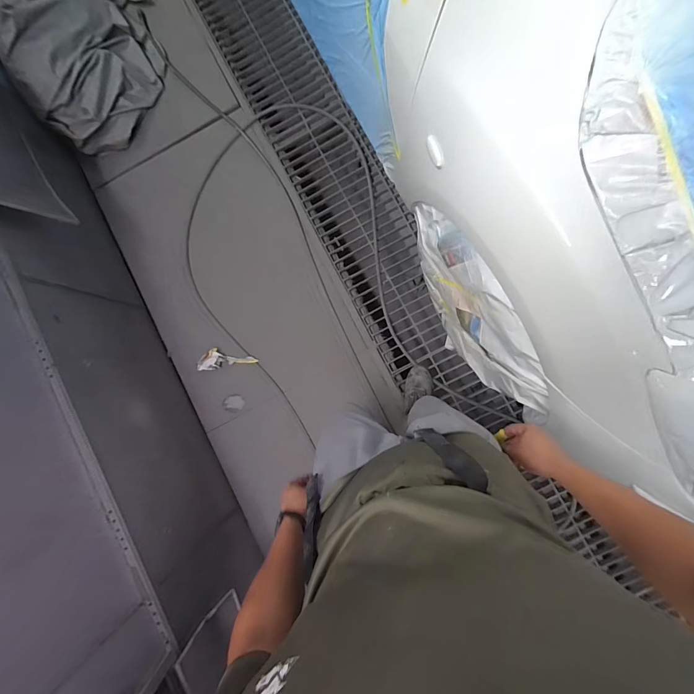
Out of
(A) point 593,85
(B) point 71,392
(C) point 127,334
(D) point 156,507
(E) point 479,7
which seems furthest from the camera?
(C) point 127,334

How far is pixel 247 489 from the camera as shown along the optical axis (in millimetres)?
1323

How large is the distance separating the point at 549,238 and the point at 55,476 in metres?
1.038

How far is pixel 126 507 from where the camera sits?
888 mm

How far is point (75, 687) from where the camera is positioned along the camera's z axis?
61.8cm

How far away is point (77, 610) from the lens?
65.6 cm

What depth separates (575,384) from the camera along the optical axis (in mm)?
673

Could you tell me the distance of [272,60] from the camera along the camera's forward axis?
61.00 inches

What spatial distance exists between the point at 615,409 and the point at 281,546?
2.110ft

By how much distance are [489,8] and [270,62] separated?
140.0cm

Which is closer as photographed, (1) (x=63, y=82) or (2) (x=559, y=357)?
(2) (x=559, y=357)

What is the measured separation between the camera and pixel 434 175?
2.465 feet

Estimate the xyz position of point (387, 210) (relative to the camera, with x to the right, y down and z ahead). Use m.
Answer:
(0.175, -0.590, 1.490)

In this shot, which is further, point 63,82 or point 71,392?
point 63,82

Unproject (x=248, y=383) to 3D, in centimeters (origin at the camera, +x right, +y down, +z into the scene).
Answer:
(-39.8, 14.9, 139.9)

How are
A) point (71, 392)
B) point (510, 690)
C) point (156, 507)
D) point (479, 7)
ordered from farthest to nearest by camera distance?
point (156, 507)
point (71, 392)
point (479, 7)
point (510, 690)

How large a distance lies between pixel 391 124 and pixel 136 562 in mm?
1245

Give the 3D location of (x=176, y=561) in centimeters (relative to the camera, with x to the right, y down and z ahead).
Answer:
(-50.0, 62.8, 101.2)

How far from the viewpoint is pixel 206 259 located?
1469 mm

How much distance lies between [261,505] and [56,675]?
725mm

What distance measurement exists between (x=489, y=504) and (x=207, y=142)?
1694 mm

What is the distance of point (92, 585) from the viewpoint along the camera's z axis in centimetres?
70.3
